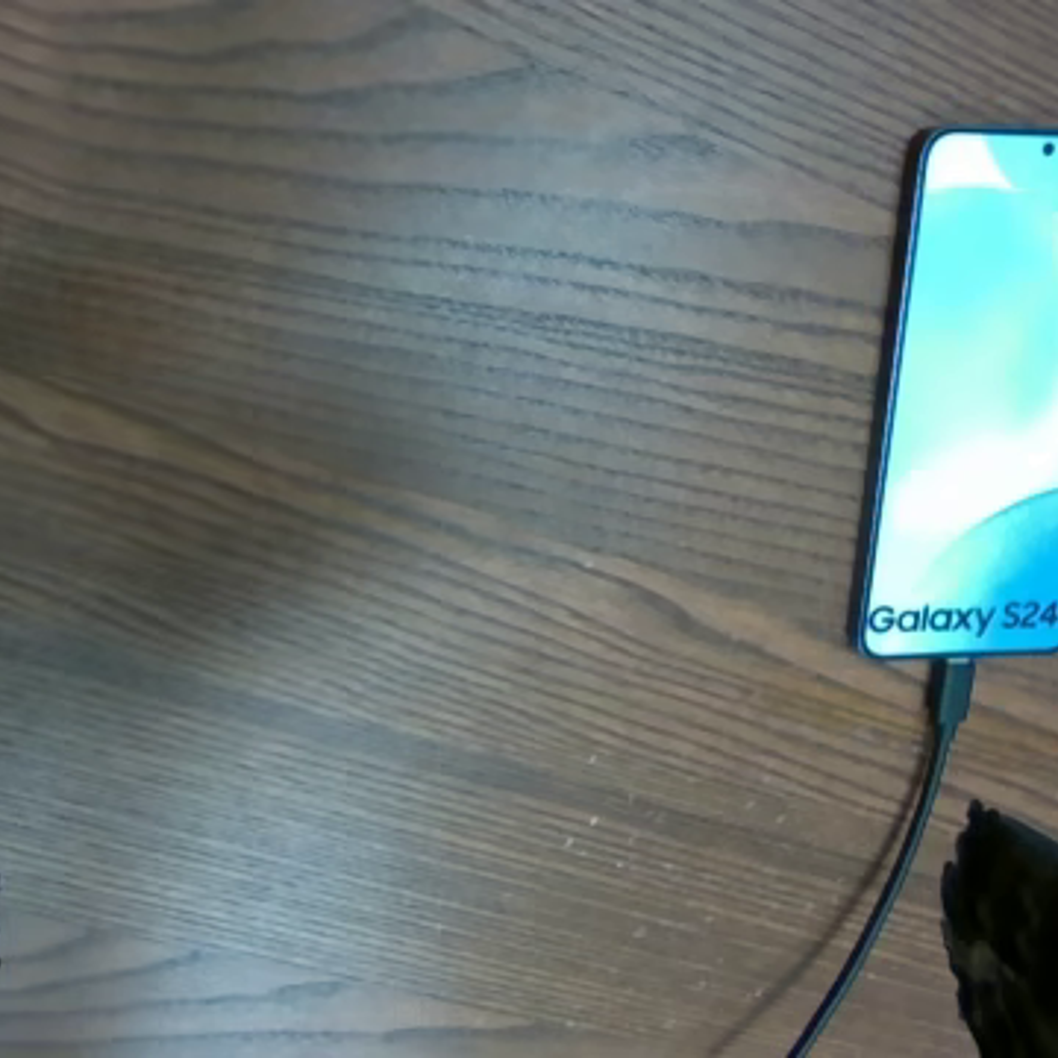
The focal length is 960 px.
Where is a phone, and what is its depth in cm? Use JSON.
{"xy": [1024, 248], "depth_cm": 27.2}
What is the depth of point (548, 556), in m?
0.29
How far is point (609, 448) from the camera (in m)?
0.28
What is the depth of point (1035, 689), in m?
0.32
